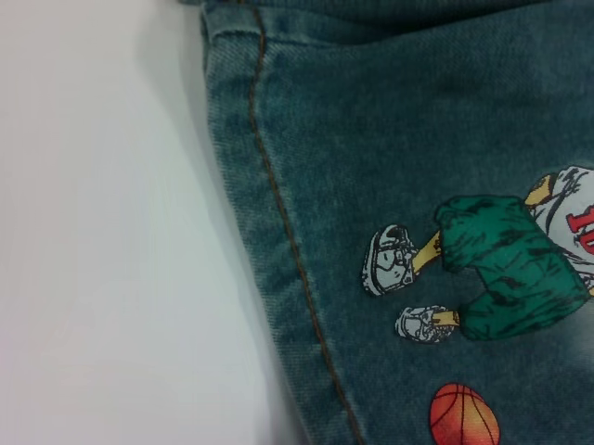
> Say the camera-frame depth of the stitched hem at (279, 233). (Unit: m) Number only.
0.172
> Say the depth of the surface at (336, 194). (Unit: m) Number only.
0.178
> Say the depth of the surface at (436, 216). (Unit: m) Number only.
0.188
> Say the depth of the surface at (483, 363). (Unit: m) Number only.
0.195
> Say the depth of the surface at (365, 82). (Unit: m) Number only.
0.180
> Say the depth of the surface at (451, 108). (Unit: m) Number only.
0.192
